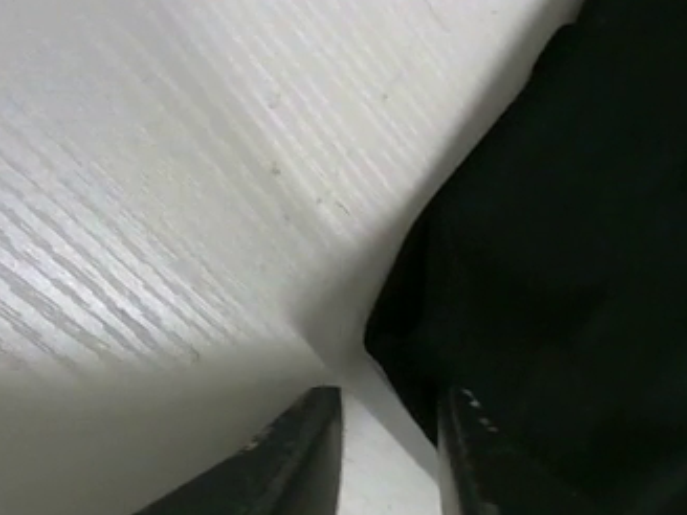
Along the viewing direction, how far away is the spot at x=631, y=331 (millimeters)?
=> 217 mm.
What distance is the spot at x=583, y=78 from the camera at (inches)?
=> Roughly 8 in from the viewpoint.
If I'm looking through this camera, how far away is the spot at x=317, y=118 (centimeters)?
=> 15 cm, roughly.
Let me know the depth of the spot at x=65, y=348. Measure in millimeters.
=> Maybe 122 mm.
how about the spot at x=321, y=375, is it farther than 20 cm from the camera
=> No
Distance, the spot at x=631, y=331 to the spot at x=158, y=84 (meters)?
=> Close to 0.15 m.
